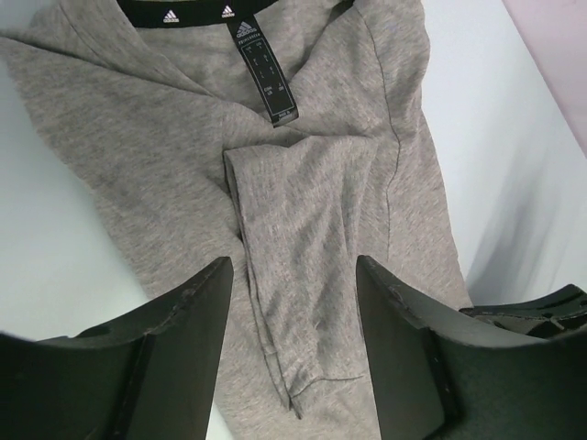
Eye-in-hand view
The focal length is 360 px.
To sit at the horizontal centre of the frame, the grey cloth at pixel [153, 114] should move right.
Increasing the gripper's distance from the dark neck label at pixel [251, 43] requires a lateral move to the right.
